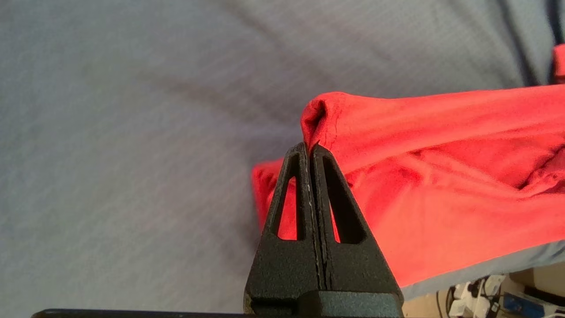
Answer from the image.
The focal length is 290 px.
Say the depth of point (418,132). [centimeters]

22.3 centimeters

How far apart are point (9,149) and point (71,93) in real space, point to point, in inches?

1.6 inches

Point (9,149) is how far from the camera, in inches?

5.7 inches

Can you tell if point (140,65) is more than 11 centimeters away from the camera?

Yes

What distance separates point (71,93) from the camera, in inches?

6.0 inches

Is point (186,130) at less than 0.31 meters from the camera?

Yes

